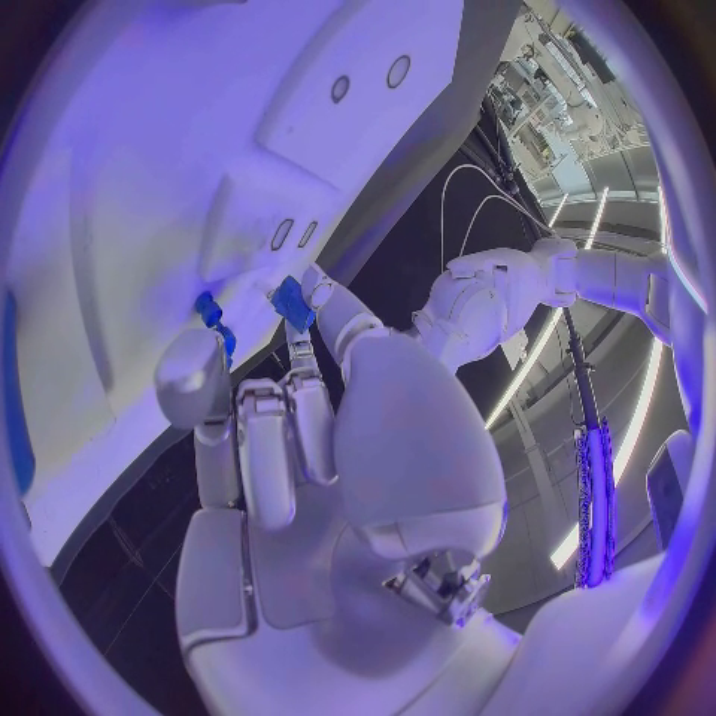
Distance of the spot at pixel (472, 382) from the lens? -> 1.004 m or so.
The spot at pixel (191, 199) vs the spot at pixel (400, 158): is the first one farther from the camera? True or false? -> False.
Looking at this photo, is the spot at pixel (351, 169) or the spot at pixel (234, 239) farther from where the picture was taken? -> The spot at pixel (351, 169) is the more distant one.
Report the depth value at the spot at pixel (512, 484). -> Roughly 1.996 m.
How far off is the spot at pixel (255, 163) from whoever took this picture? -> Maybe 0.075 m.
